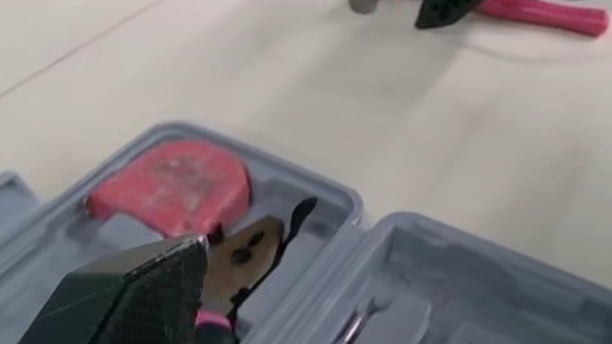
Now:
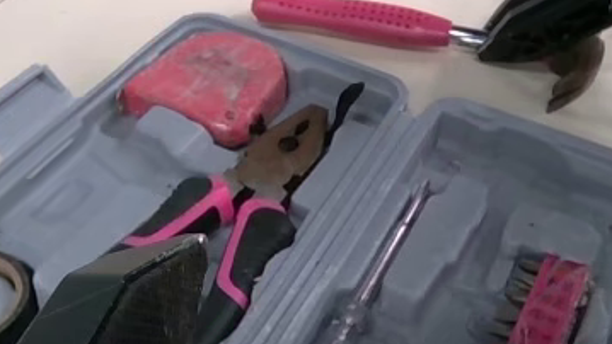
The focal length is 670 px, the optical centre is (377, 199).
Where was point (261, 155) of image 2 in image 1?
[213, 267]
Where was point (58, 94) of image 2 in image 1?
[26, 200]
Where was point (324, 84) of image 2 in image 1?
[287, 194]
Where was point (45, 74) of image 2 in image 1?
[15, 181]
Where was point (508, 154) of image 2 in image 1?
[457, 271]
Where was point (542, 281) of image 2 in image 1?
out of view
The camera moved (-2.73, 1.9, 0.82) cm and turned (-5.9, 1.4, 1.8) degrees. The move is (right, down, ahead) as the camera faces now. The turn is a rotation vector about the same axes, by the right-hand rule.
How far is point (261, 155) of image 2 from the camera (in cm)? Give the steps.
In image 1: (213, 267)
Lens distortion: small
Corrected for the turn = (213, 267) rotated by (5.9, -1.4, -1.8) degrees = (198, 203)
Shift in x = 198 - 261 = -63 px
Pixels from centre = 198 - 377 = -179 px
Depth = (focal length * move right - pixels from centre * move ahead) / shift = (670 * (-2.73) - (-179) * 0.82) / (-63) = (-1829.1 - (-146.78)) / (-63) = -1682.32 / (-63) = 26.7 cm
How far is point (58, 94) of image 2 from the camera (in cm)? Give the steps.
In image 1: (26, 200)
Lens distortion: small
Corrected for the turn = (26, 200) rotated by (5.9, -1.4, -1.8) degrees = (2, 142)
Shift in x = 2 - 58 = -56 px
Pixels from centre = 2 - 377 = -375 px
Depth = (focal length * move right - pixels from centre * move ahead) / shift = (670 * (-2.73) - (-375) * 0.82) / (-56) = (-1829.1 - (-307.5)) / (-56) = -1521.6 / (-56) = 27.2 cm
